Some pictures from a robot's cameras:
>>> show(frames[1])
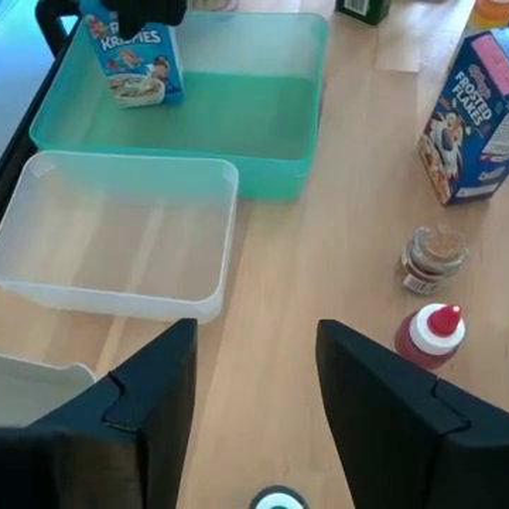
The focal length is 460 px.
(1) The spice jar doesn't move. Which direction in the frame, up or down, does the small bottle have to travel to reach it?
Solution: up
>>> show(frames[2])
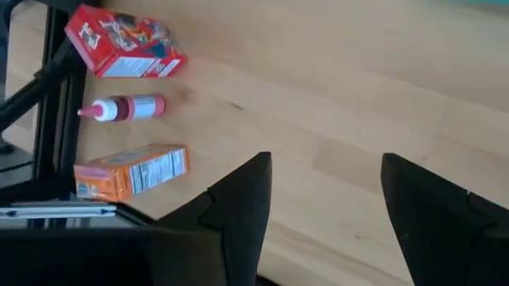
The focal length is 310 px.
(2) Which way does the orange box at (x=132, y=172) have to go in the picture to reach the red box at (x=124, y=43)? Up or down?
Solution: up
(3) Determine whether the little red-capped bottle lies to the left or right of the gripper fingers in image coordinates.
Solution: left
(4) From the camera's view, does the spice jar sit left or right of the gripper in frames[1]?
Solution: right
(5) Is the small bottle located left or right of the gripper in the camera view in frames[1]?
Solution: right
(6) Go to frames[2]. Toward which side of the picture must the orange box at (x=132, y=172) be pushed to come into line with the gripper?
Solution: right
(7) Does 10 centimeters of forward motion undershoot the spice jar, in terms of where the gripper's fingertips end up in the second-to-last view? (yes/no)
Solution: yes
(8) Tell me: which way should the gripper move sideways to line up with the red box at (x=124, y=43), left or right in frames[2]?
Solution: left
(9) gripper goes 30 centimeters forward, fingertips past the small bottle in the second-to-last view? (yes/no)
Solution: yes
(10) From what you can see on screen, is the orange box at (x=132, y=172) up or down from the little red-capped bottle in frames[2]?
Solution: down
